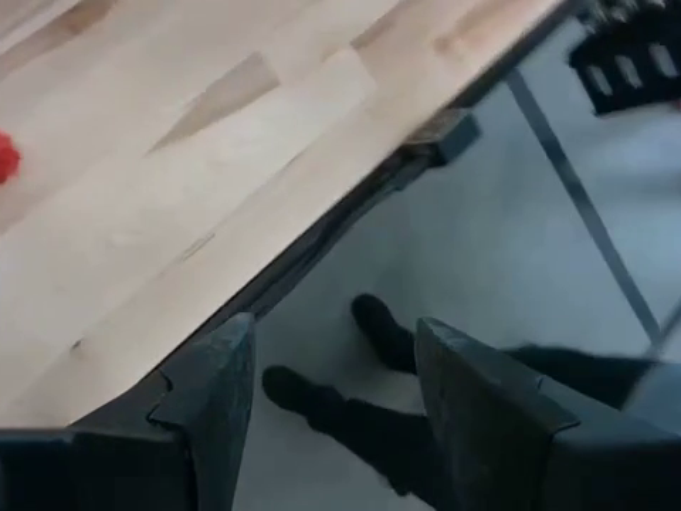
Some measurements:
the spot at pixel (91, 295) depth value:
31.5 cm
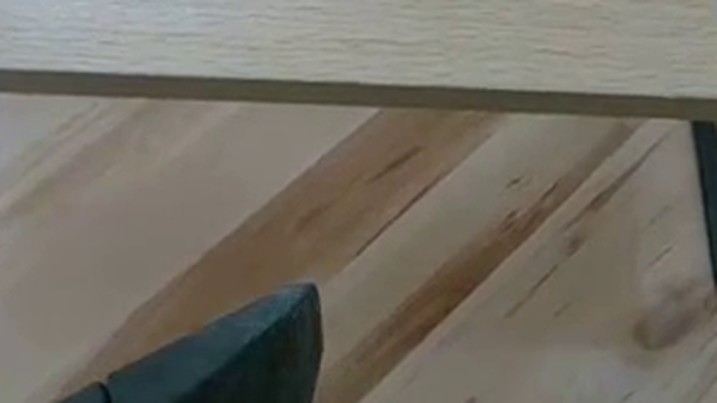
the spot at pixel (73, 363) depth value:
32.3 cm
